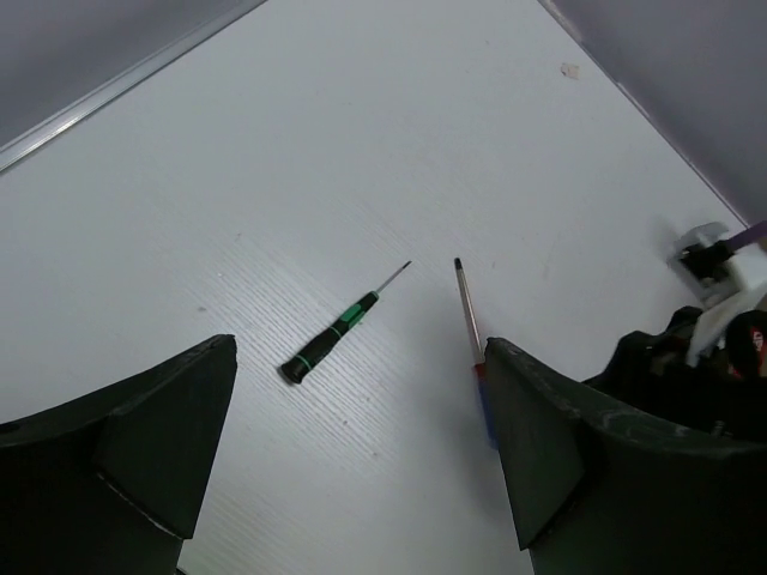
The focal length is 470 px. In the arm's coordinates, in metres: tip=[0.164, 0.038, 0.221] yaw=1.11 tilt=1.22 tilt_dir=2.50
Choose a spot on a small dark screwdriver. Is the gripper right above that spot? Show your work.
Small dark screwdriver: pixel (342, 325)
Going straight down, the gripper lands at: (240, 394)
Gap right in the image ≈ 0.070 m
Gap up in the image ≈ 0.054 m
Image right, in the arm's axes = (cos(yaw), sin(yaw)) = (cos(1.11), sin(1.11)) = (0.445, 0.896)
Image up, in the arm's axes = (-sin(yaw), cos(yaw)) = (-0.896, 0.445)
Move = gap right * image right + gap up * image up = 0.070 * (0.445, 0.896) + 0.054 * (-0.896, 0.445) = (-0.017, 0.087) m
Target = tip + move = (0.164, 0.038) + (-0.017, 0.087) = (0.147, 0.125) m
Distance to move = sqrt((-0.017)^2 + 0.087^2) = 0.089 m
Lined up (within 0.02 m)? 0.089 >= 0.02, so no
